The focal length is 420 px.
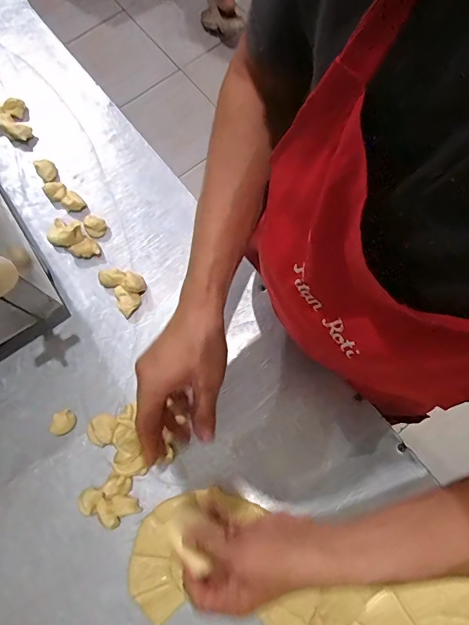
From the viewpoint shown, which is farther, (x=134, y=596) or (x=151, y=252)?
(x=151, y=252)

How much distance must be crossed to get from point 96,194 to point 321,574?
0.568m

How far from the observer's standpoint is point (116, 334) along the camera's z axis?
58.1 cm

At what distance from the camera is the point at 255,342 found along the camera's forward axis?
1.910 ft

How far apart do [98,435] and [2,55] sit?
0.659 m

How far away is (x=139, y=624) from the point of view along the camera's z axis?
0.488 metres

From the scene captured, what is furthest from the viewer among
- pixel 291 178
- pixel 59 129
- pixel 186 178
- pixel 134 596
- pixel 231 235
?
pixel 186 178

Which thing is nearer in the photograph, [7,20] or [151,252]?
[151,252]

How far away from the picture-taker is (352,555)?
35.4 centimetres

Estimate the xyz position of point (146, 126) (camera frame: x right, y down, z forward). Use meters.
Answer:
(-0.332, -0.705, 1.580)

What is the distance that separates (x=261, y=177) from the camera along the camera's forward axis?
0.422 meters

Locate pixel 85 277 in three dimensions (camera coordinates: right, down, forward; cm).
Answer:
(-21.4, -5.0, 60.0)

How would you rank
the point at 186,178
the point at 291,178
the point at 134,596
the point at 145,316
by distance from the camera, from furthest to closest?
the point at 186,178 → the point at 145,316 → the point at 134,596 → the point at 291,178

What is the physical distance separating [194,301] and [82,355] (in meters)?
0.252

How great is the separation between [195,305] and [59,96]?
512mm

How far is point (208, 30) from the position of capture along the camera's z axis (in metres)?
1.740

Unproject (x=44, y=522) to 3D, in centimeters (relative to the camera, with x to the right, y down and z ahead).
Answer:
(-23.8, 26.4, 52.7)

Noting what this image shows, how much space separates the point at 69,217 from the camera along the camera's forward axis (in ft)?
2.080

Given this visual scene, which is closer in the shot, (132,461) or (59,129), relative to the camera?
(132,461)

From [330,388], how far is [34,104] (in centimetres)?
64.5

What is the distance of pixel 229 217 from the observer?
41.4cm

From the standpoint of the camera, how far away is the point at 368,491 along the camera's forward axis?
1.753 ft

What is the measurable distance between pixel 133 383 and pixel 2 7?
69.8cm
